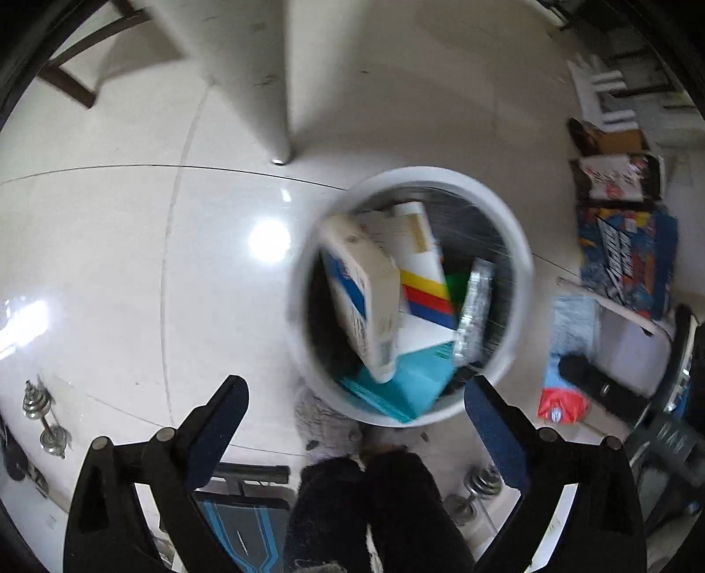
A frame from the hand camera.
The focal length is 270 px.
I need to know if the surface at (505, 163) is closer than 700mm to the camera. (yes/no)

yes

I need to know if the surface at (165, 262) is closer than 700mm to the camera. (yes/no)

yes

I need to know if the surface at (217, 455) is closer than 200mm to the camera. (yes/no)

yes

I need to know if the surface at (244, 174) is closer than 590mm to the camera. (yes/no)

yes

